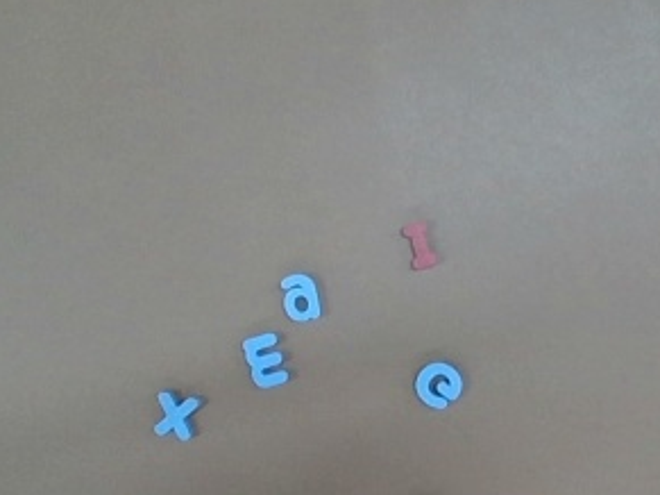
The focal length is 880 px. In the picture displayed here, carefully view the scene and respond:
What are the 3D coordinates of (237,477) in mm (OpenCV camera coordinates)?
(-66, 167, 636)

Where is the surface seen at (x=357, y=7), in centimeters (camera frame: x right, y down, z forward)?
(2.0, -16.2, 61.5)

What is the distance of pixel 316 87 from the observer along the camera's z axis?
620 mm

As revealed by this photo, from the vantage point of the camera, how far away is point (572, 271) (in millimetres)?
603

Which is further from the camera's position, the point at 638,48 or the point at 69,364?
the point at 69,364

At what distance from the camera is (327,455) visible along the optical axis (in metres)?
0.627

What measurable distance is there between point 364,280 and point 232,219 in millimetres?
101

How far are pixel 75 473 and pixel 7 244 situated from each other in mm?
171

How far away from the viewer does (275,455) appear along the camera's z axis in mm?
632

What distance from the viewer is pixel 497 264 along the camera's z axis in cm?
60.9

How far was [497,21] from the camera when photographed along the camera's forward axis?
1.981 feet

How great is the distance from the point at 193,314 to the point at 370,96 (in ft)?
0.646

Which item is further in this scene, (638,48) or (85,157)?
(85,157)

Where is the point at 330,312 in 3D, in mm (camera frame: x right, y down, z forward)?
(1, 46, 624)

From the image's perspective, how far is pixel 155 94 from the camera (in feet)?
2.078

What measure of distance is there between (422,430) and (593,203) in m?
0.200

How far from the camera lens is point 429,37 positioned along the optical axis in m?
0.610

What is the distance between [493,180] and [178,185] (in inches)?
8.65

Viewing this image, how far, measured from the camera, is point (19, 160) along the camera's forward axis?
0.646 m

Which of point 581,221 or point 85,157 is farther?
point 85,157

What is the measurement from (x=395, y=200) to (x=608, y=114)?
0.159 metres
